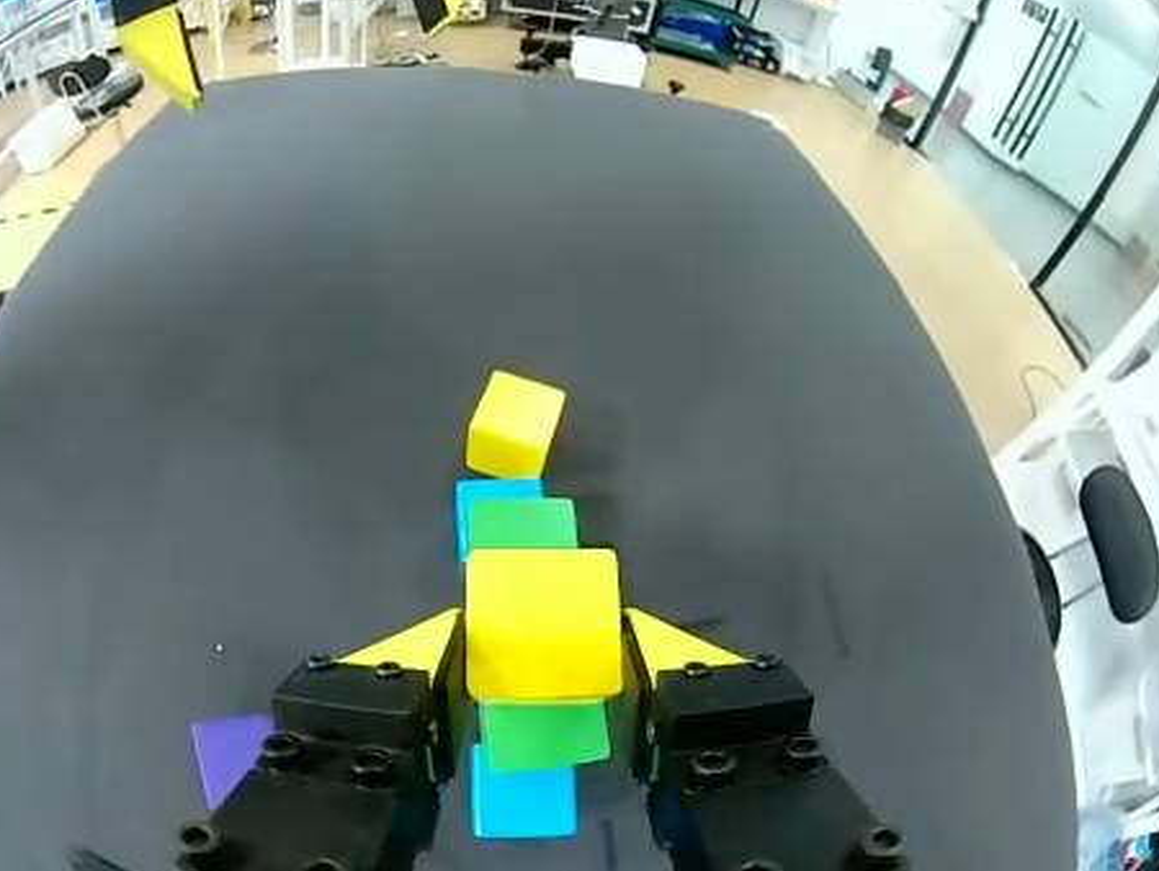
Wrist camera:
Prompt: How far off is the green cube @ [526, 735] from the yellow cube @ [542, 606]? Answer in a sentence.
Response: Measured point to point, the yellow cube @ [542, 606] and the green cube @ [526, 735] are 4.4cm apart.

Prompt: How wide must the gripper open to fit around the yellow cube @ [542, 606]? Answer in a sentence.
Response: The real-world width of the yellow cube @ [542, 606] is close to 2.9cm.

